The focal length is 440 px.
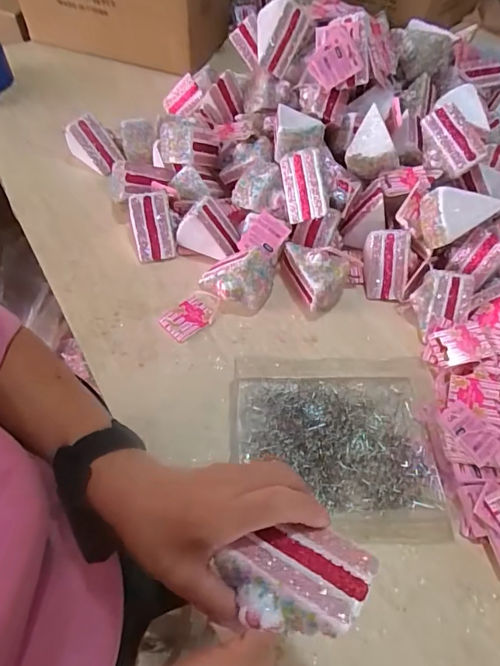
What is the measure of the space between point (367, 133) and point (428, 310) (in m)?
0.27

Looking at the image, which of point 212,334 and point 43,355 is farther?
point 212,334

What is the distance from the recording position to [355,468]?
0.46 meters

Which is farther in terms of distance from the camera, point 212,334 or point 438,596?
point 212,334

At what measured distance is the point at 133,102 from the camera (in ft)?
3.42

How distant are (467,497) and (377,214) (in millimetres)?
363

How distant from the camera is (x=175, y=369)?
526 millimetres

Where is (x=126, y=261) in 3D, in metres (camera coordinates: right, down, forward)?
(-0.176, -0.101, 0.629)

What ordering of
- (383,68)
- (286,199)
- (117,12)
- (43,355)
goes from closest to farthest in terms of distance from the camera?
(43,355)
(286,199)
(383,68)
(117,12)

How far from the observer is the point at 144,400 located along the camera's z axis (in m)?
0.51

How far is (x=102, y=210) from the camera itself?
0.69m

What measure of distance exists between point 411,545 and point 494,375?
0.698ft

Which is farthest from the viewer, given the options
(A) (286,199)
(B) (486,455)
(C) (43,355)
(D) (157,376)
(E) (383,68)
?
(E) (383,68)

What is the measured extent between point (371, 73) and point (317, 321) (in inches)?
15.70

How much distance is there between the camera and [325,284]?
21.56 inches

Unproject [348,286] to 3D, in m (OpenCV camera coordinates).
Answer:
(0.137, -0.064, 0.617)

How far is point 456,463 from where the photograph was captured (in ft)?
1.47

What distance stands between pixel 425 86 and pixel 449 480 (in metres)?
0.64

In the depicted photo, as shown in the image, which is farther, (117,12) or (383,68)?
(117,12)

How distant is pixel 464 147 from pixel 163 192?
416 millimetres

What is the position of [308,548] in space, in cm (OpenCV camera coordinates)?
(3.5, 12.9, 26.6)

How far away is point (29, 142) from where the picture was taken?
825 mm

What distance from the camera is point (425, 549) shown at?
42.0 cm
